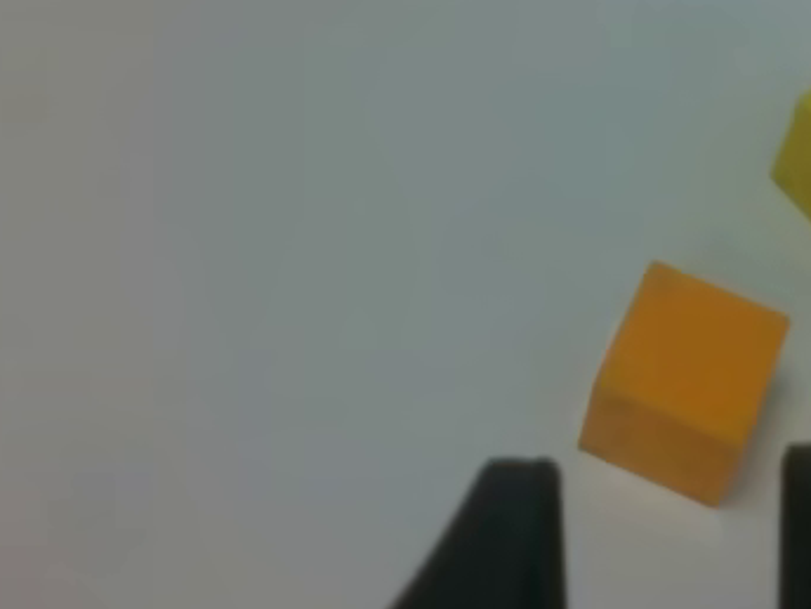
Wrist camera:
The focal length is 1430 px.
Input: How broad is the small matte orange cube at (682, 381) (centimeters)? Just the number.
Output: 4.1
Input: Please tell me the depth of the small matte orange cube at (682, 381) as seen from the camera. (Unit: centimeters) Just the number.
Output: 35.9
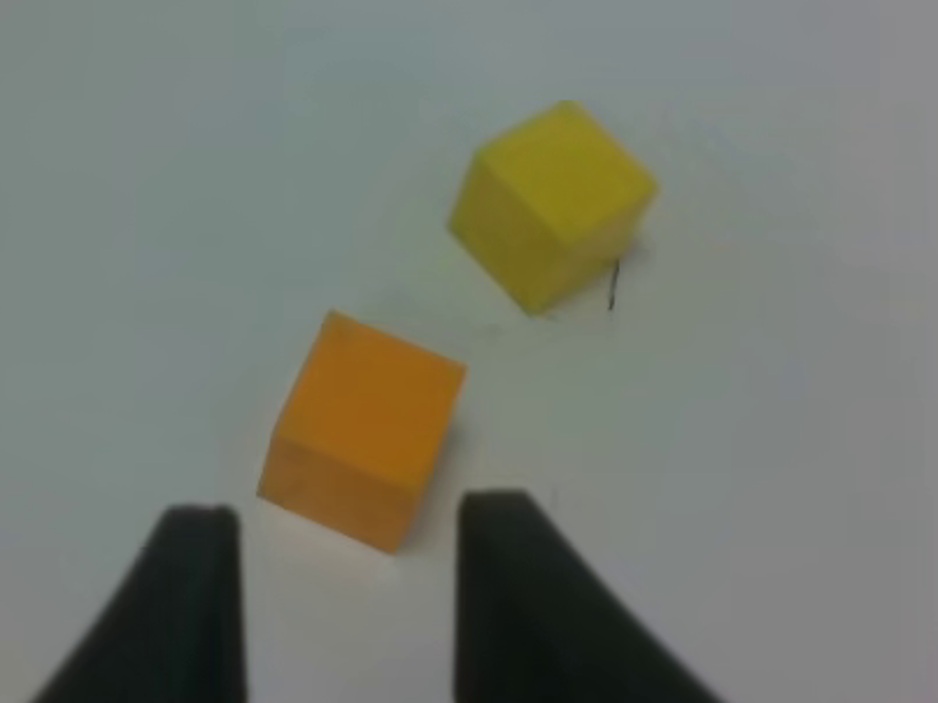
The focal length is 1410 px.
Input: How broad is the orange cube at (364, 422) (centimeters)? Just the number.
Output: 4.0
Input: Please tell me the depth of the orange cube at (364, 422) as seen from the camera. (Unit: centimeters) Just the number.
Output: 36.1
